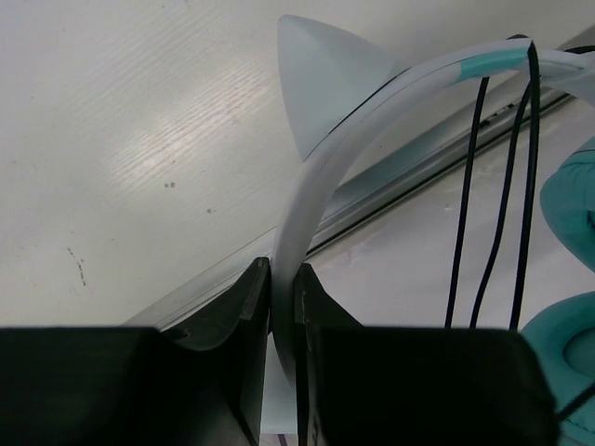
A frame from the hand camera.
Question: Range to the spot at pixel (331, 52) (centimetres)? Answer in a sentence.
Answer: From where the picture was taken, the spot at pixel (331, 52) is about 11.9 centimetres away.

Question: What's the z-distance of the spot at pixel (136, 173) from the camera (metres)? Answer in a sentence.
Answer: The distance between the lens and the spot at pixel (136, 173) is 0.314 metres.

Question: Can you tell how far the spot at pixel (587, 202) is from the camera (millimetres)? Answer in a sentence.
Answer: The camera sees the spot at pixel (587, 202) at a depth of 140 millimetres.

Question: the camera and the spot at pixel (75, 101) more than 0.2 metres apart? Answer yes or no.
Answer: Yes

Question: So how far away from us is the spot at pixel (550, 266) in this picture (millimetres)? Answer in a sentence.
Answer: The distance from the camera to the spot at pixel (550, 266) is 345 millimetres.

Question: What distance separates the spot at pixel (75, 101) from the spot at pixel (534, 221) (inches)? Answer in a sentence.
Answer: A straight line from the spot at pixel (75, 101) to the spot at pixel (534, 221) would be 16.1 inches long.

